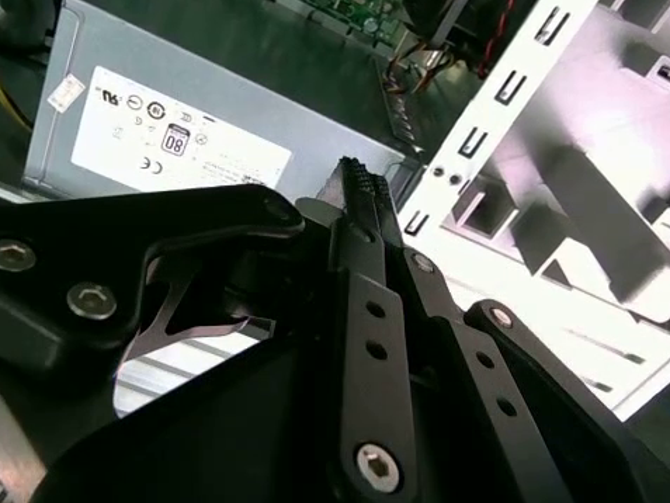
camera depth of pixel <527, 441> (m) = 0.08
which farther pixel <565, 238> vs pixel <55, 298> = pixel <565, 238>
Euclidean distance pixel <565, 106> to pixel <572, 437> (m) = 0.31
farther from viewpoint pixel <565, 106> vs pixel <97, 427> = pixel <565, 106>
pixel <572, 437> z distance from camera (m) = 0.10
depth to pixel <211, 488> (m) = 0.06
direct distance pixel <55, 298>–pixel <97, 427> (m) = 0.02
